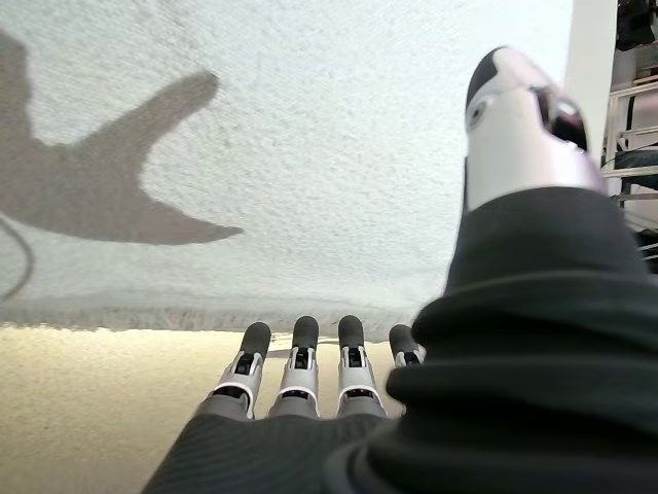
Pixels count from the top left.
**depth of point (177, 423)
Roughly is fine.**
0.59 m

